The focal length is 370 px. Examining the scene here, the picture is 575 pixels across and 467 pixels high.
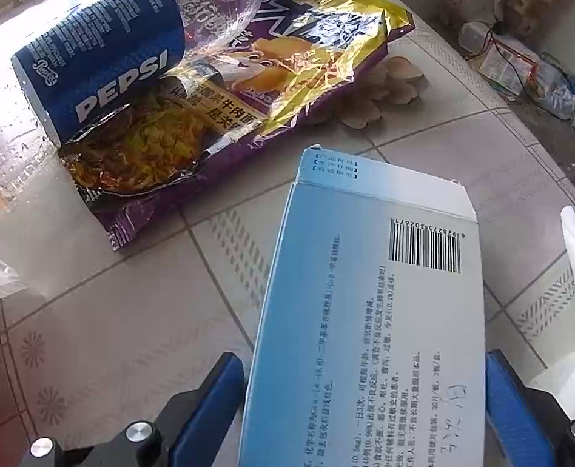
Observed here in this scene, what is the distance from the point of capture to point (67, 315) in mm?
132

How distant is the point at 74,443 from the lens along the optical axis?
0.352 ft

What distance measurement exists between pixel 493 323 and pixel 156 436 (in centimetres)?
13.6

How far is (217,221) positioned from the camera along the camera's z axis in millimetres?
157

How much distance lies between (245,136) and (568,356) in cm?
18.5

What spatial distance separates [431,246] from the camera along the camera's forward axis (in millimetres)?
119

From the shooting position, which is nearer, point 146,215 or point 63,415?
point 63,415

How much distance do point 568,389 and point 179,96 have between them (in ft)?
0.76

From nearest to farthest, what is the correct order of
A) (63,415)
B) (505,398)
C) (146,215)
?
1. (505,398)
2. (63,415)
3. (146,215)

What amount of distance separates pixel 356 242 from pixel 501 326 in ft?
0.26

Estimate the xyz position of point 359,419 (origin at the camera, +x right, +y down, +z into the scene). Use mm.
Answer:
(18, 50, 90)

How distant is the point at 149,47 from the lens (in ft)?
0.51

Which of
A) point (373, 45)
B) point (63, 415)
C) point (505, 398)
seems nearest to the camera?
point (505, 398)

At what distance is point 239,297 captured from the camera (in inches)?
5.51

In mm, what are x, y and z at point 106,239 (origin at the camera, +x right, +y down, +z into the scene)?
(-80, 1, 149)

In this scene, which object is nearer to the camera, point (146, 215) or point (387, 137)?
point (146, 215)

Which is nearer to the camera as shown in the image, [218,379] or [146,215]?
[218,379]

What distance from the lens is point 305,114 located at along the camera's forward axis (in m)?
0.18

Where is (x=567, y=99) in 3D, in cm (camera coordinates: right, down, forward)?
(93.8, -50.0, 96.8)

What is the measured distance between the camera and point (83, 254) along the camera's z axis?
146 millimetres

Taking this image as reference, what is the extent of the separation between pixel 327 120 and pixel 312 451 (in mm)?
157

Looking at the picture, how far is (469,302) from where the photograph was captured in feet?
0.36

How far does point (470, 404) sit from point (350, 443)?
0.126 ft
